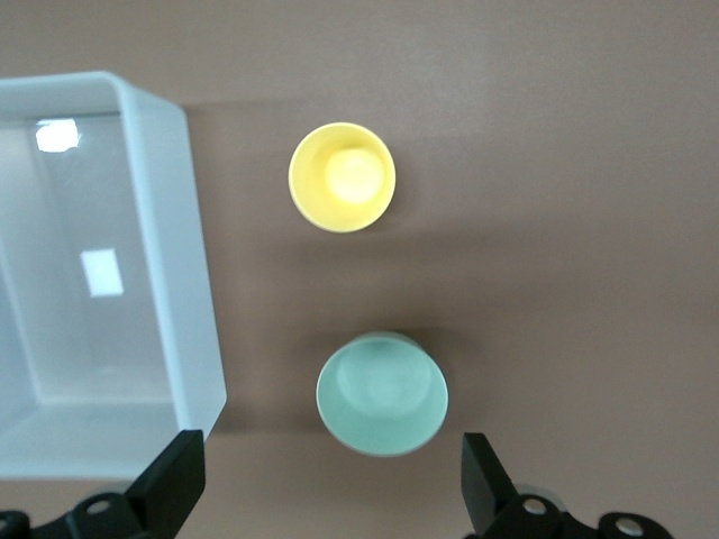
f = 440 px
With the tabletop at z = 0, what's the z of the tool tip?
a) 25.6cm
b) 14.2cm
a

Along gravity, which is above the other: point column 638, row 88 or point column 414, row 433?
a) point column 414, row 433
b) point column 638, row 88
a

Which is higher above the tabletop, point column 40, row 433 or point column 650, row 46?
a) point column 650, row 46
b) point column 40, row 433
b

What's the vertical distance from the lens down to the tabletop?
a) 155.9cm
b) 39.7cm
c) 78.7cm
b

